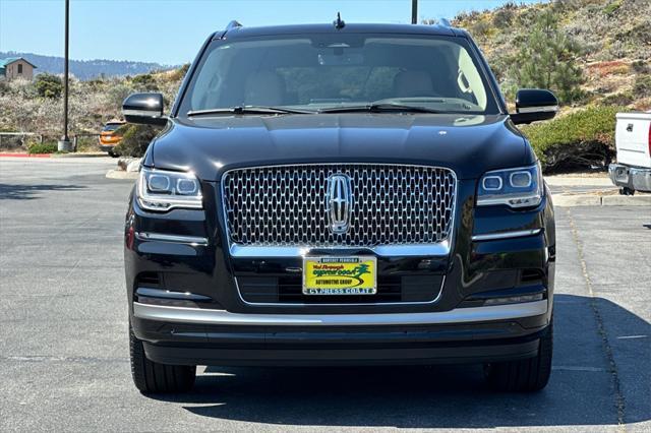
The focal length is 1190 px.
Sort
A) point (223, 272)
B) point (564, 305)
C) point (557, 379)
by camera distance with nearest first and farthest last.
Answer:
point (223, 272), point (557, 379), point (564, 305)

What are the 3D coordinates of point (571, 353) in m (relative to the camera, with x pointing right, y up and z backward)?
(1.47, -0.82, -7.11)

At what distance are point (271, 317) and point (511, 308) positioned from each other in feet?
3.55

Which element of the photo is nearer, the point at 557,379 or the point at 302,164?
the point at 302,164

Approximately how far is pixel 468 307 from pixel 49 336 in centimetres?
339

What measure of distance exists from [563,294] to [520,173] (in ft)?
13.5

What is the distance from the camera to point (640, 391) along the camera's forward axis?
20.0 feet

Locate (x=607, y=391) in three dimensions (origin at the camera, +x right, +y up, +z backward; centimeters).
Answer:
(145, -90, -611)

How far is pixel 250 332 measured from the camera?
5297 mm

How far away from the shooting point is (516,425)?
17.9 ft

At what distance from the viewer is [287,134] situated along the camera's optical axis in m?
5.68

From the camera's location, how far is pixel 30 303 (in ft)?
29.4

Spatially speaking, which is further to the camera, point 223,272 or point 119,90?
point 119,90

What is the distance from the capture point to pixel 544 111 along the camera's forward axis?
286 inches

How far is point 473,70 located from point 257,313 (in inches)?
98.8

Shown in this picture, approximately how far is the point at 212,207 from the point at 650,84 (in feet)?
124

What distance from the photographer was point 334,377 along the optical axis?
650 cm

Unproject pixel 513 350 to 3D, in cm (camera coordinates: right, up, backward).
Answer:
(87, -62, -548)

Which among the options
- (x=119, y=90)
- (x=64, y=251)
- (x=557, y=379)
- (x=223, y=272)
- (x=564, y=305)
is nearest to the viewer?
(x=223, y=272)

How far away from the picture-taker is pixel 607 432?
210 inches

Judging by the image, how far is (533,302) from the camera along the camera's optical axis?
5.41 metres

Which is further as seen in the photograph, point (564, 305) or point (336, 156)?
point (564, 305)

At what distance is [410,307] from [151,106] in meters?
2.72
